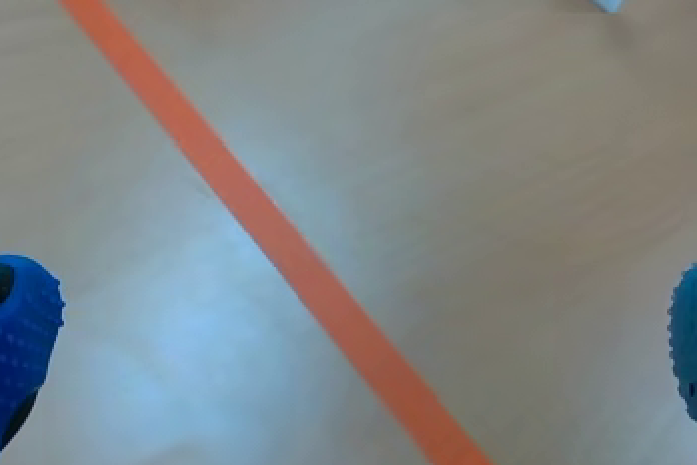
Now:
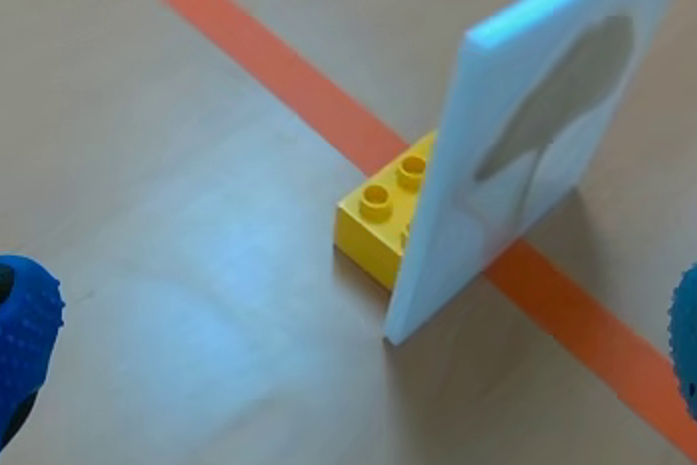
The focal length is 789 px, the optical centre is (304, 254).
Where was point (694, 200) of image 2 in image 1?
[537, 336]
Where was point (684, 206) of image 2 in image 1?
[528, 340]
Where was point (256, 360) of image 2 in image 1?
[178, 415]
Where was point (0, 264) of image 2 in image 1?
on the gripper
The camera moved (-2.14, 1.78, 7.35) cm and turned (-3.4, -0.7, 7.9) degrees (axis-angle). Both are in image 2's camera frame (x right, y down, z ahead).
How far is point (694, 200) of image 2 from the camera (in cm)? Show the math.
Match in image 1: (537, 336)
Lens distortion: small
Corrected for the turn = (537, 336) rotated by (3.4, 0.7, -7.9) degrees = (553, 256)
Parallax in x = 553 - 694 = -141 px
Pixels from centre = 553 - 304 = 249 px
Depth = (focal length * move right - pixels from centre * move ahead) / parallax = (789 * (-2.14) - 249 * 7.35) / (-141) = (-1688.46 - 1830.15) / (-141) = -3518.61 / (-141) = 25.0 cm
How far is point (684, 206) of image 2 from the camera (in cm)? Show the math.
Match in image 1: (528, 340)
Lens distortion: small
Corrected for the turn = (528, 340) rotated by (3.4, 0.7, -7.9) degrees = (544, 261)
Parallax in x = 544 - 684 = -140 px
Pixels from centre = 544 - 304 = 240 px
Depth = (focal length * move right - pixels from centre * move ahead) / parallax = (789 * (-2.14) - 240 * 7.35) / (-140) = (-1688.46 - 1764) / (-140) = -3452.46 / (-140) = 24.7 cm
